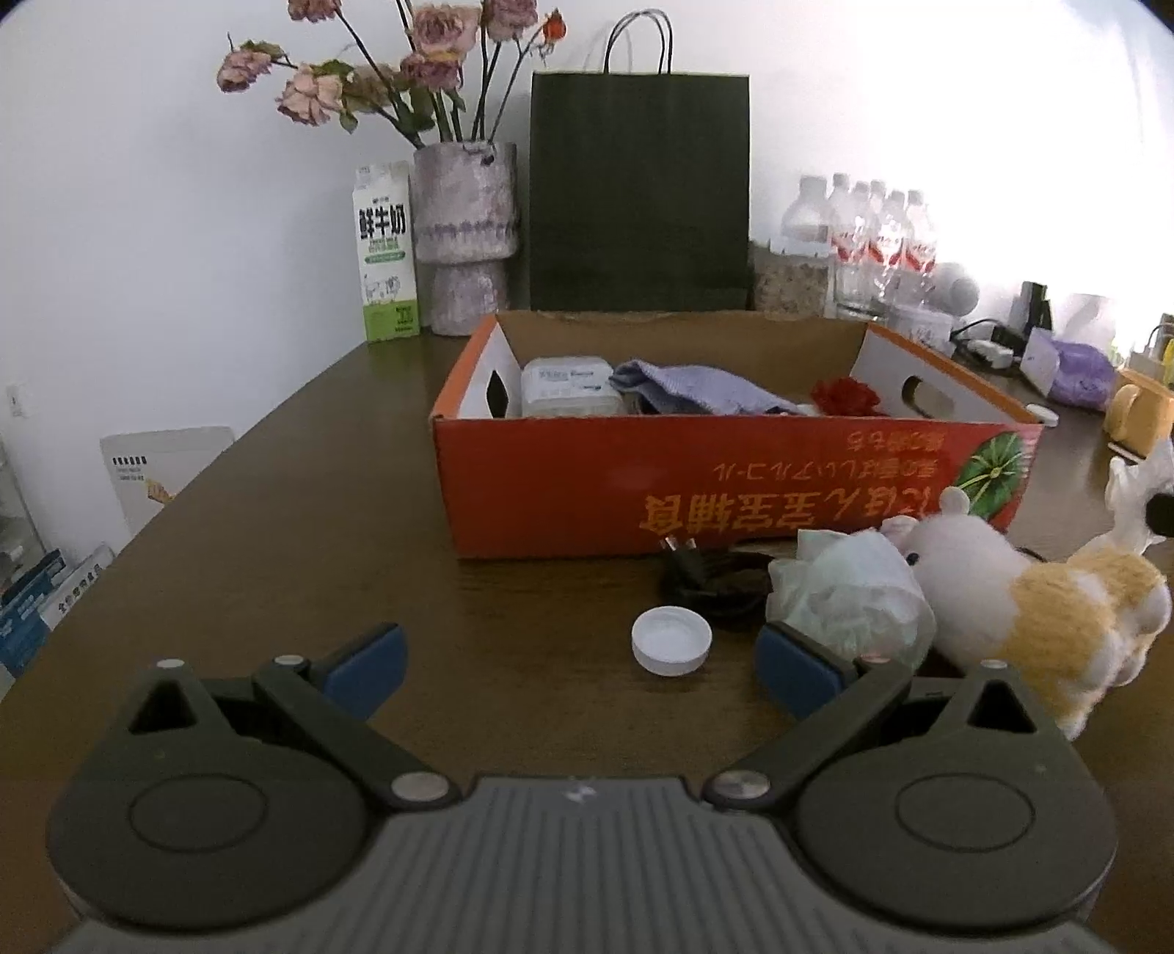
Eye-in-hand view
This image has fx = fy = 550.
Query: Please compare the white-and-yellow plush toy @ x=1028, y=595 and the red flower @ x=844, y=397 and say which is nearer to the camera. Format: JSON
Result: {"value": "white-and-yellow plush toy"}
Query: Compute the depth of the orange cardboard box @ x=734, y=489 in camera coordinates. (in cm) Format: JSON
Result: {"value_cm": 23.7}
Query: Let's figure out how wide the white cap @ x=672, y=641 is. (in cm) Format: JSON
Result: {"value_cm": 3.0}
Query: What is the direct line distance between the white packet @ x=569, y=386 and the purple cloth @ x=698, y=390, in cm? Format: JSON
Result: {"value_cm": 8.0}
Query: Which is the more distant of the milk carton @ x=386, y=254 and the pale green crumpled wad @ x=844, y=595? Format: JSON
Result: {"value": "milk carton"}
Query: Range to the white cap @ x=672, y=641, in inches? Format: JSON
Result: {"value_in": 7.8}
